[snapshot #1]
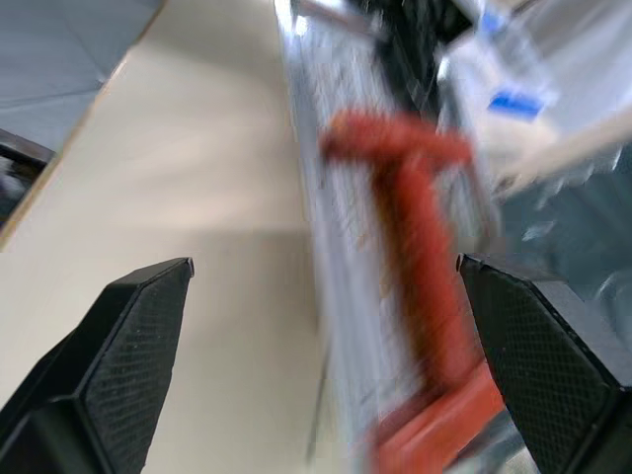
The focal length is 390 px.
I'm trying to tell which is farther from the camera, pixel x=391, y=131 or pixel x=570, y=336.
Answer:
pixel x=391, y=131
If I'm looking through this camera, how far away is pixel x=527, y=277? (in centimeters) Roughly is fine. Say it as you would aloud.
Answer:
eight centimetres
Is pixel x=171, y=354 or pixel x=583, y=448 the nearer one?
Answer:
pixel x=583, y=448
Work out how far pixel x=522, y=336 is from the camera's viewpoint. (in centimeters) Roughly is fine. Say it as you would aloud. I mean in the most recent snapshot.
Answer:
seven centimetres
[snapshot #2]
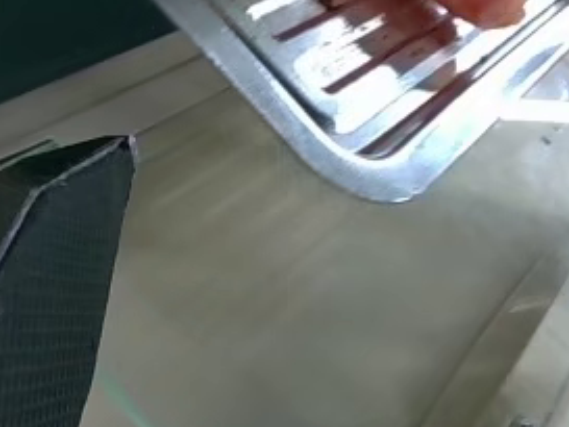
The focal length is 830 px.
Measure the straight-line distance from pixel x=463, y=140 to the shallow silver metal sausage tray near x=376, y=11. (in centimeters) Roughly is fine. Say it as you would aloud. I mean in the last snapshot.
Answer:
four centimetres
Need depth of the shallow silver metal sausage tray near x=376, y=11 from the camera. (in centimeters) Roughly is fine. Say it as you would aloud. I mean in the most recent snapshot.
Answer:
seventeen centimetres
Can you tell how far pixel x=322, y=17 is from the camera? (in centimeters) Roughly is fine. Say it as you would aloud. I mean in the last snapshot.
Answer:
sixteen centimetres
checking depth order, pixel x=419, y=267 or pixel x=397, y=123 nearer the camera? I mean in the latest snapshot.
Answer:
pixel x=397, y=123
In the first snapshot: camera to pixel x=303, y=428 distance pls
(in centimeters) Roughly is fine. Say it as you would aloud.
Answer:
sixteen centimetres
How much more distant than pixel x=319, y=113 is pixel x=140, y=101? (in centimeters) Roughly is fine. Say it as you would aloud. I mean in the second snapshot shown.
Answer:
thirteen centimetres
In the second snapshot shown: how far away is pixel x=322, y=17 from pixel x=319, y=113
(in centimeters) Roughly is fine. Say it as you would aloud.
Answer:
three centimetres
